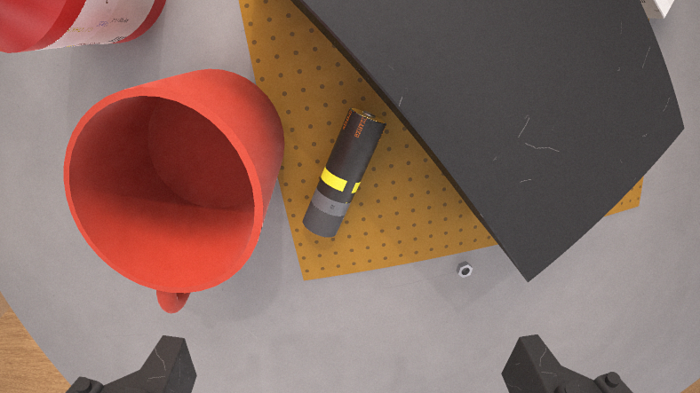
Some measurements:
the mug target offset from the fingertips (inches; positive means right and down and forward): (-3.9, -0.2, 4.9)
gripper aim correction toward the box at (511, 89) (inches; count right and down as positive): (2.3, -2.7)
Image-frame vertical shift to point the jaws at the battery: up
